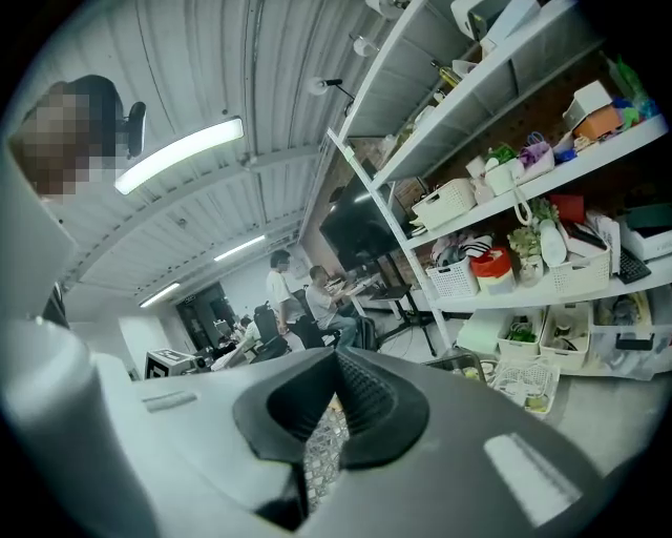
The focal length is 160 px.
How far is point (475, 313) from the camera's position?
2.917 ft

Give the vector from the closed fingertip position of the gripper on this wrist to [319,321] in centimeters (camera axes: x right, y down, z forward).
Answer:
(-21.3, 63.7, 194.9)

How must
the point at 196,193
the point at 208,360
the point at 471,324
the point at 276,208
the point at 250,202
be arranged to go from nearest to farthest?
the point at 471,324
the point at 196,193
the point at 208,360
the point at 250,202
the point at 276,208

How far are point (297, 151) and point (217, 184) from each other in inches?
45.01

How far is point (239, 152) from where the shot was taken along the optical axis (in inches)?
58.51

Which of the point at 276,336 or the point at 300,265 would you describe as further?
the point at 300,265

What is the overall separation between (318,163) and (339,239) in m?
1.37

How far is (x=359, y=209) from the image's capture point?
1.36 metres

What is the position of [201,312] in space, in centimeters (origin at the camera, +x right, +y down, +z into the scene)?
(-407.5, 130.1, 383.8)

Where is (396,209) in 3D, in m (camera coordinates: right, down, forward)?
(0.433, -0.431, 1.057)

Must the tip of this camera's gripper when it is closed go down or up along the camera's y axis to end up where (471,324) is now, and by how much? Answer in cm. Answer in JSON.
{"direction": "down", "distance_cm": 30.9}

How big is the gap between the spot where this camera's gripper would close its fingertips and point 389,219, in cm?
95.3

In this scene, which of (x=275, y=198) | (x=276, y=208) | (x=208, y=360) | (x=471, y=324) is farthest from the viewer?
(x=276, y=208)

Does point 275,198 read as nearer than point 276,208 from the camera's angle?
Yes

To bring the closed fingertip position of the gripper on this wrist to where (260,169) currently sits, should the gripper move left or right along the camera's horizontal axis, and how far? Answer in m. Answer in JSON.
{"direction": "left", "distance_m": 0.959}

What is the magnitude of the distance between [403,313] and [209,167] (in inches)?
114.42

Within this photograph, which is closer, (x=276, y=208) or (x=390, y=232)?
(x=390, y=232)

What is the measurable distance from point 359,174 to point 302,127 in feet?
4.90

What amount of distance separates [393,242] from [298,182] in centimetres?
241.3

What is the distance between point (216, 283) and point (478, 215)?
5614mm

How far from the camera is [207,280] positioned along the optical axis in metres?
3.86

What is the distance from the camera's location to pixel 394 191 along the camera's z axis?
98.4 cm

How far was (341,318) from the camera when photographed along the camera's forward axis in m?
1.98

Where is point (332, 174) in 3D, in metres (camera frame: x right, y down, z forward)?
(-0.058, -1.437, 2.194)

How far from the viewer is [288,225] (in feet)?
13.34

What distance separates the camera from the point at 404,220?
1043mm

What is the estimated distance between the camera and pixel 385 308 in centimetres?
261.4
